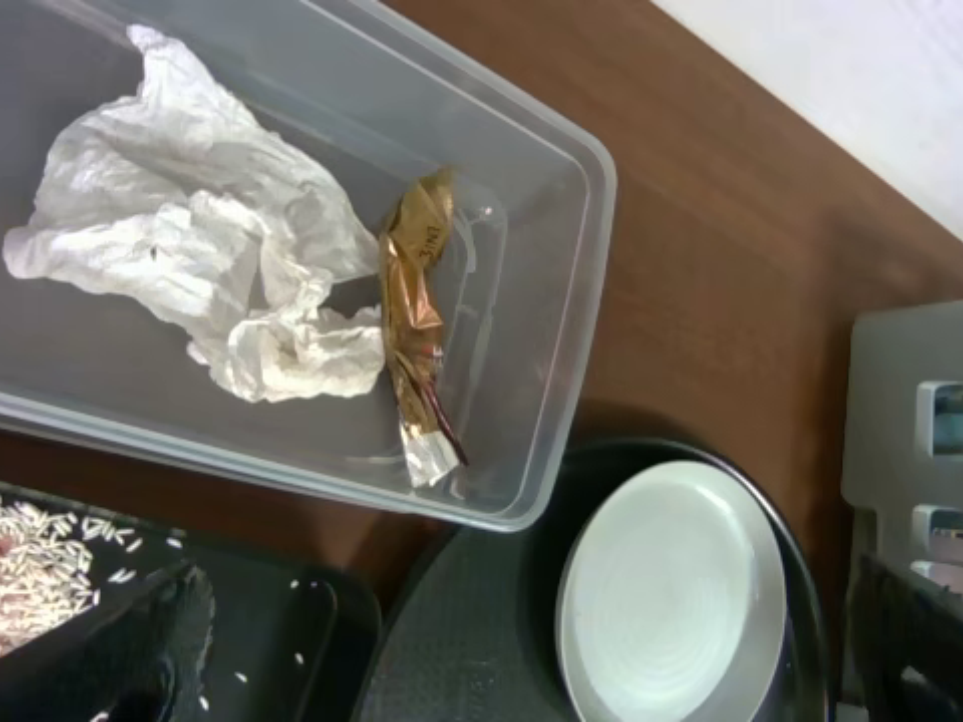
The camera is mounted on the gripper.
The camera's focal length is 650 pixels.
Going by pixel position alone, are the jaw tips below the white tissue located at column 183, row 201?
yes
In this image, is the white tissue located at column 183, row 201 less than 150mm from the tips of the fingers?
no
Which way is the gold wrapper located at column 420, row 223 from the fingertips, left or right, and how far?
left by 58mm
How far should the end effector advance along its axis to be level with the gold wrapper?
255mm
